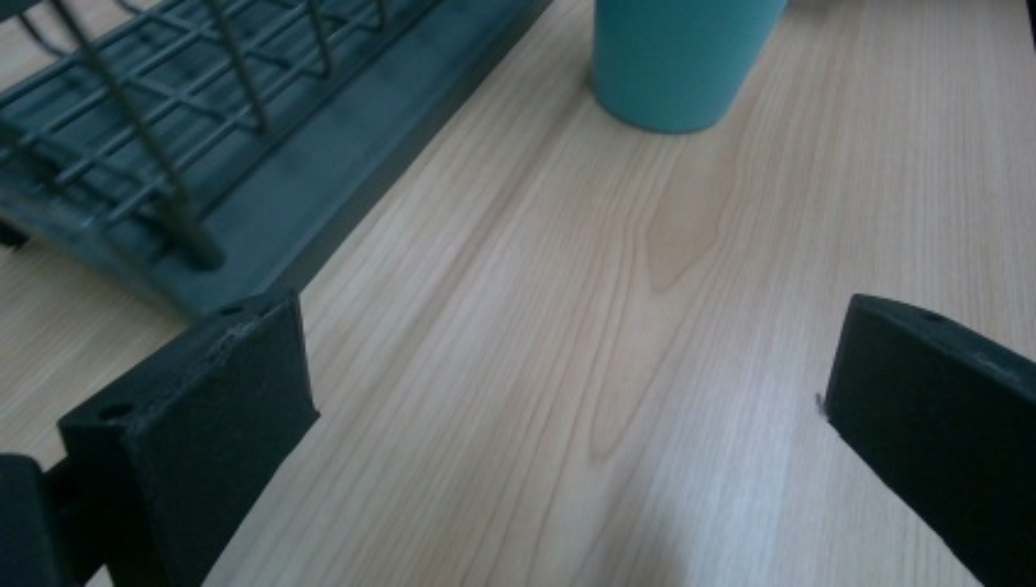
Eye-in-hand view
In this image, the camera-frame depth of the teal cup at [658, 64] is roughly 0.187 m.
